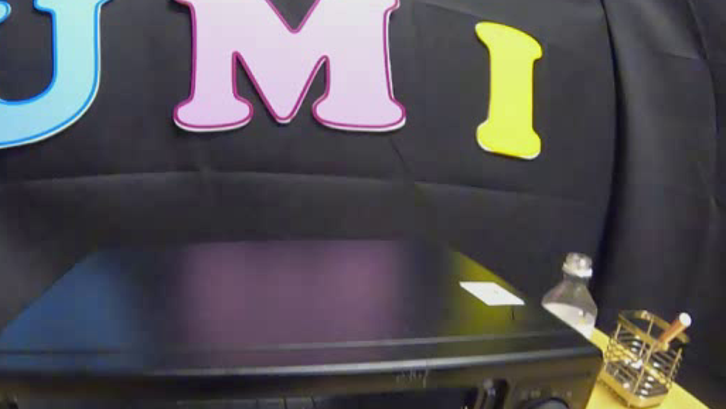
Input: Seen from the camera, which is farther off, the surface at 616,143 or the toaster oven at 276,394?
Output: the surface at 616,143
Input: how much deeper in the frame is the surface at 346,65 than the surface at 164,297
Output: 0.453 metres
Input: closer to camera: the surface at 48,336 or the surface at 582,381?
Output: the surface at 48,336
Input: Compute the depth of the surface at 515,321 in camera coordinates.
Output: 0.238 metres
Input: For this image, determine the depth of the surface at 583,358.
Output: 0.212 metres
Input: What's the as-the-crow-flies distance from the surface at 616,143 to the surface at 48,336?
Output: 1.053 metres
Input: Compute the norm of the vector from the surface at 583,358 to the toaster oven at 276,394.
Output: 0.159 metres
